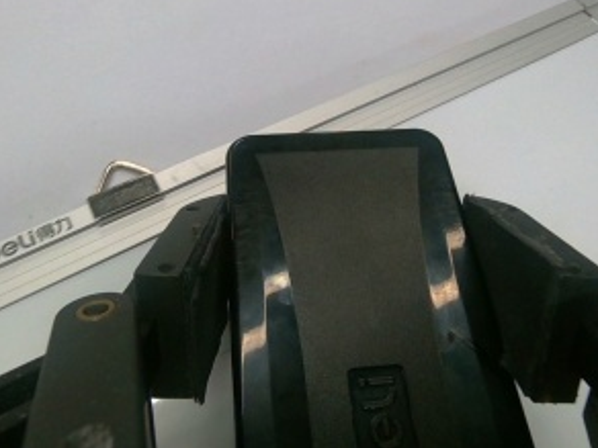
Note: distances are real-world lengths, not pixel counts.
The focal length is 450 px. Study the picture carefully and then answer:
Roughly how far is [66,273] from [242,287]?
55 millimetres

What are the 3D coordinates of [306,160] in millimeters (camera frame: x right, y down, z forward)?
(2, -14, 95)

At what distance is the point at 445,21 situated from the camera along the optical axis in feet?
0.573

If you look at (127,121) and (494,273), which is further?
(127,121)

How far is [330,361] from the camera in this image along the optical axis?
2.89 inches

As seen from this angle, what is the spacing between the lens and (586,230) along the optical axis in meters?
0.131

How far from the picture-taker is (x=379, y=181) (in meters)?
0.094

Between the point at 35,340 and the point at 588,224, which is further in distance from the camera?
the point at 588,224

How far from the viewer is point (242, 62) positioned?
0.160m

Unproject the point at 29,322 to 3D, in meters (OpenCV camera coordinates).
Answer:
(-0.064, 0.023, 0.105)

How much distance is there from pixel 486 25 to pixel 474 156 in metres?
0.069

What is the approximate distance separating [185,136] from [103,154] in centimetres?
2.6

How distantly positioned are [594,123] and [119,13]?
0.578ft

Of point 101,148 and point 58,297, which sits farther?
point 101,148

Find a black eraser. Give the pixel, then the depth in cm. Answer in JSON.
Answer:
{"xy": [347, 285], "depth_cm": 8.1}

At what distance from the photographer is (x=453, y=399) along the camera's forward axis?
2.80 inches

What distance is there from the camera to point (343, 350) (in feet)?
0.245

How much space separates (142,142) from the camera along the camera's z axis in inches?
5.63

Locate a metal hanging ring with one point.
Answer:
(125, 170)
